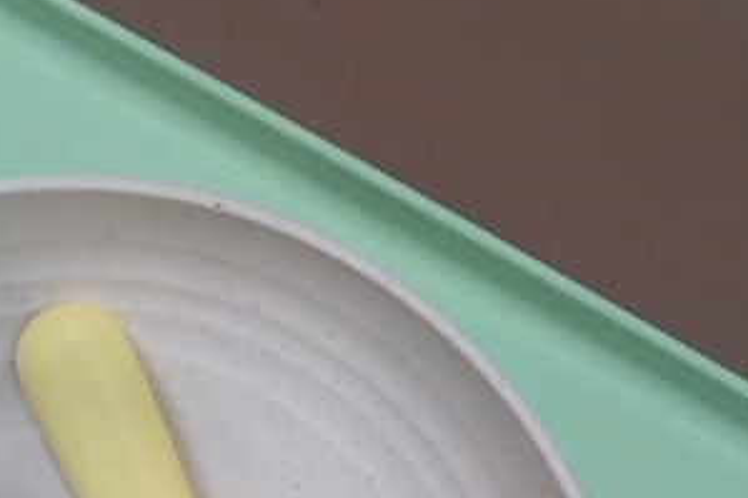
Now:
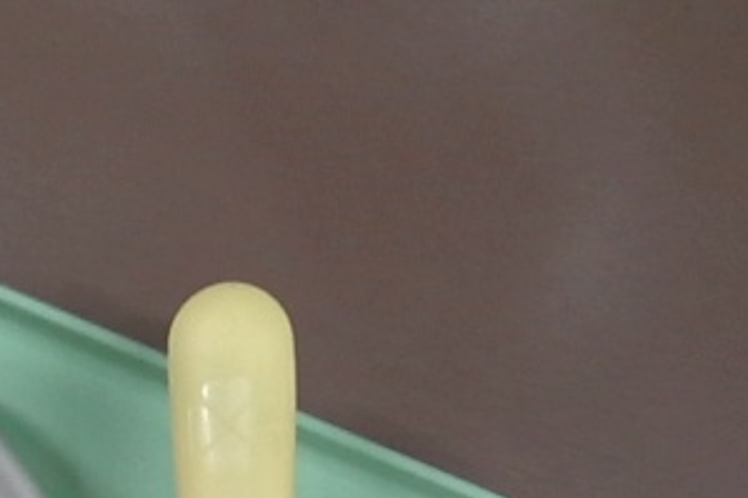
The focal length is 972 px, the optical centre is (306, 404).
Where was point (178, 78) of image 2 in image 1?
[651, 51]
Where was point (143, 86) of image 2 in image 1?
[615, 54]
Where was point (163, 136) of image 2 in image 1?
[634, 110]
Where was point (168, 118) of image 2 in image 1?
[640, 92]
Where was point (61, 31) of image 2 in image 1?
out of view
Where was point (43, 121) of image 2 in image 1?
[510, 79]
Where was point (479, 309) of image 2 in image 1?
out of view
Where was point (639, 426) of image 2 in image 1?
out of view
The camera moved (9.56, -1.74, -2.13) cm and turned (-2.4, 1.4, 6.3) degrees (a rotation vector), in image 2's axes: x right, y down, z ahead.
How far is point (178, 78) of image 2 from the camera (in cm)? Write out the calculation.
Match in image 1: (651, 51)
Lens distortion: small
Corrected for the turn = (651, 51) rotated by (2.4, -1.4, -6.3) degrees = (587, -28)
Shift in x = 587 - 178 = 409 px
Pixels from centre = 587 - 306 = 281 px
Depth = (focal length × move right - pixels from centre × move ahead) / shift = (972 × 9.56 - 281 × (-2.13)) / 409 = (9292.32 - (-598.53)) / 409 = 9890.85 / 409 = 24.2 cm
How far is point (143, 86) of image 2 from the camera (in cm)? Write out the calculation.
Match in image 1: (615, 54)
Lens distortion: small
Corrected for the turn = (615, 54) rotated by (2.4, -1.4, -6.3) degrees = (551, -21)
Shift in x = 551 - 143 = 408 px
Pixels from centre = 551 - 306 = 245 px
Depth = (focal length × move right - pixels from centre × move ahead) / shift = (972 × 9.56 - 245 × (-2.13)) / 408 = (9292.32 - (-521.85)) / 408 = 9814.17 / 408 = 24.1 cm
